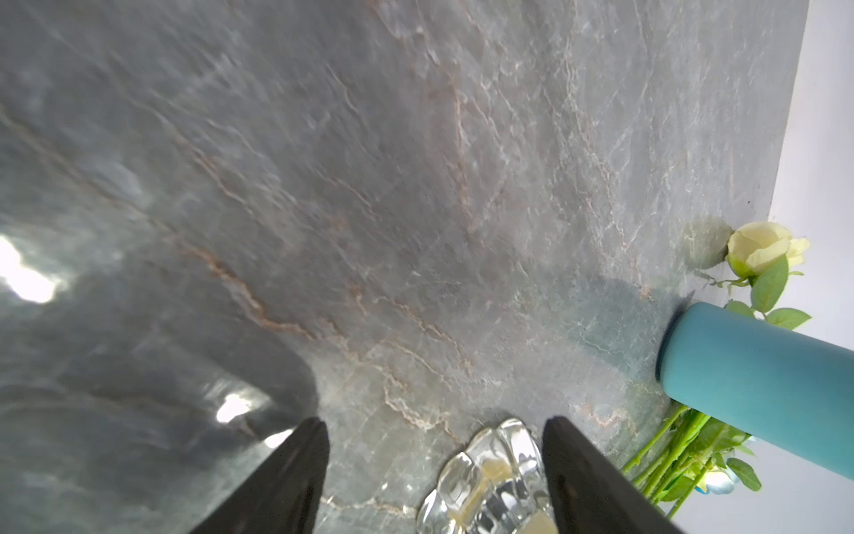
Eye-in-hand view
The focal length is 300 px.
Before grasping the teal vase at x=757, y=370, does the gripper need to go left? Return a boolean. False
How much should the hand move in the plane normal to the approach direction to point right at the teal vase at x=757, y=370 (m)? right by 0.272 / down by 0.099
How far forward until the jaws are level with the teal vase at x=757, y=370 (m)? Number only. 0.122
